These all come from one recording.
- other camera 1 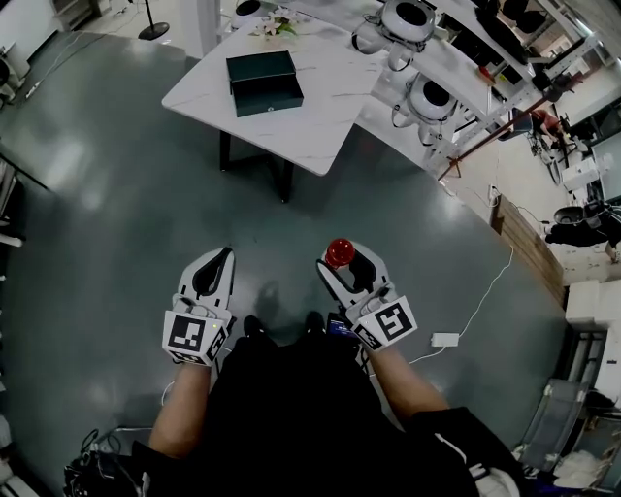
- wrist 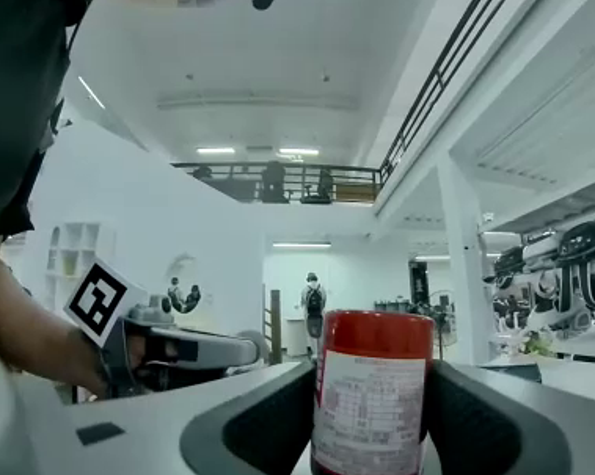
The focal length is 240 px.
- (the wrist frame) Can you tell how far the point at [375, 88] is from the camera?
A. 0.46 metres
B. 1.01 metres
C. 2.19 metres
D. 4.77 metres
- D
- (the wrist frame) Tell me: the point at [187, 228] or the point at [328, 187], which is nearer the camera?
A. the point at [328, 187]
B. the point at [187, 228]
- B
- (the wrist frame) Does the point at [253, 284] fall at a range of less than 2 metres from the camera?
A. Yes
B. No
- B
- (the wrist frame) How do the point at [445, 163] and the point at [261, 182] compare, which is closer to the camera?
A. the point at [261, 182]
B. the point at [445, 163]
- B
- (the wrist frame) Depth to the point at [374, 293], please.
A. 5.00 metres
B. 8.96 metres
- A
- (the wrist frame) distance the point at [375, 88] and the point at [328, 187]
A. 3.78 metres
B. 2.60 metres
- B
